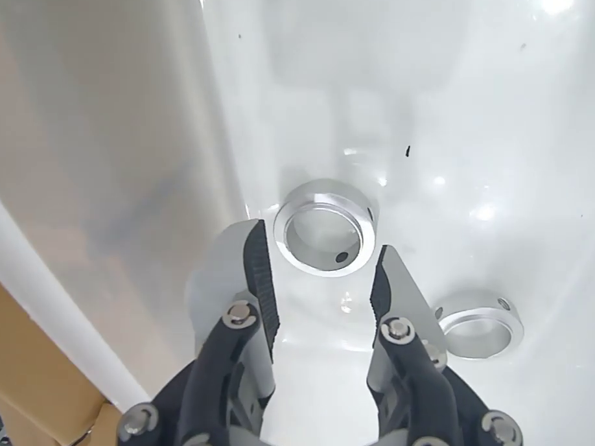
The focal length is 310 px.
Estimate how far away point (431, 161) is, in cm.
13.2
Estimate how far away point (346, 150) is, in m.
0.135
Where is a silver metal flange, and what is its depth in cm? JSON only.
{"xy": [325, 222], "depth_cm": 15.8}
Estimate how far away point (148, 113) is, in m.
0.108
